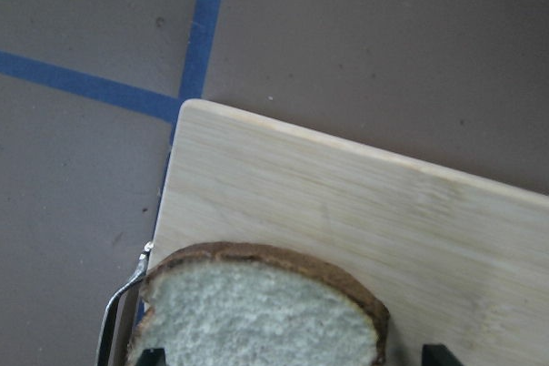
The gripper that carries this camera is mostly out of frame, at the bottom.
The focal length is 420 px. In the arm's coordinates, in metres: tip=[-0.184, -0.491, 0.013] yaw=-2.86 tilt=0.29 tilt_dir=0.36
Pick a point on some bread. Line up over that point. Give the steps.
Bread: at (267, 349)
Spot straight below the gripper: (291, 356)
Gap right in the image ≈ -0.006 m
Gap up in the image ≈ 0.007 m
Image right, in the arm's axes = (cos(yaw), sin(yaw)) = (cos(-2.86), sin(-2.86)) = (-0.961, -0.278)
Image up, in the arm's axes = (-sin(yaw), cos(yaw)) = (0.278, -0.961)
Move = gap right * image right + gap up * image up = -0.006 * (-0.961, -0.278) + 0.007 * (0.278, -0.961) = (0.008, -0.005) m
New position = tip + move = (-0.184, -0.491) + (0.008, -0.005) = (-0.176, -0.496) m
Length of the move = sqrt(0.008^2 + (-0.005)^2) = 0.009 m
Already lined up (within 0.02 m)? 0.009 < 0.02, so yes
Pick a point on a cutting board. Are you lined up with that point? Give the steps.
Cutting board: at (331, 194)
Spot straight below the gripper: (291, 356)
Gap right in the image ≈ 0.015 m
Gap up in the image ≈ 0.062 m
Image right, in the arm's axes = (cos(yaw), sin(yaw)) = (cos(-2.86), sin(-2.86)) = (-0.961, -0.278)
Image up, in the arm's axes = (-sin(yaw), cos(yaw)) = (0.278, -0.961)
Move = gap right * image right + gap up * image up = 0.015 * (-0.961, -0.278) + 0.062 * (0.278, -0.961) = (0.003, -0.064) m
New position = tip + move = (-0.184, -0.491) + (0.003, -0.064) = (-0.181, -0.555) m
Length of the move = sqrt(0.003^2 + (-0.064)^2) = 0.064 m
Lined up (within 0.02 m)? 0.064 >= 0.02, so no
